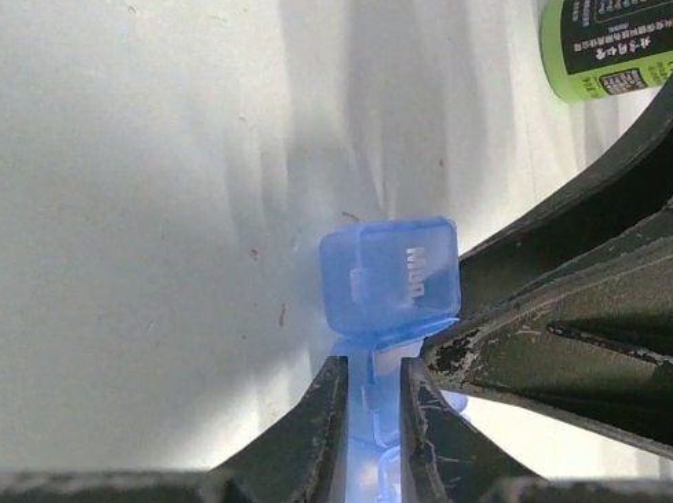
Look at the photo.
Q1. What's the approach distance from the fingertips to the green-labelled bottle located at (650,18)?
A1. ~15.3 centimetres

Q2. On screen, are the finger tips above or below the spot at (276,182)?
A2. below

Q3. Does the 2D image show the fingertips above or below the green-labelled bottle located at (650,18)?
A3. below

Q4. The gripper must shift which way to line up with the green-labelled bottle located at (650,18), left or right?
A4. right

